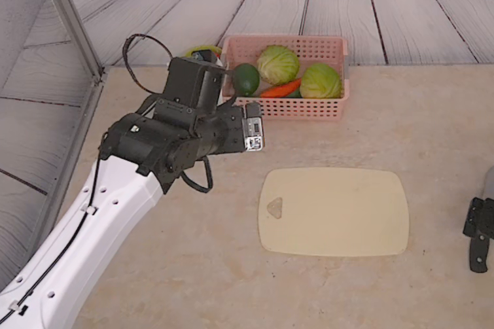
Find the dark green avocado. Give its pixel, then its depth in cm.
(243, 77), 116.8 cm
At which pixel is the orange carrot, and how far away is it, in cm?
(282, 89), 117.5 cm
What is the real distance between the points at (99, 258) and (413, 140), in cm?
77.4
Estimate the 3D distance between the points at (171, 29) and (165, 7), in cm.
5.8
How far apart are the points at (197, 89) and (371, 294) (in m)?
0.527
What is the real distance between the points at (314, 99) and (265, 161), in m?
0.171
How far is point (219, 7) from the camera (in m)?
1.137
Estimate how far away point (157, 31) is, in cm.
118.6
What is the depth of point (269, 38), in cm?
120.2
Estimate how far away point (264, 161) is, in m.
1.064
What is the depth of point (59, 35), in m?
1.116
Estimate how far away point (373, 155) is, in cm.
106.4
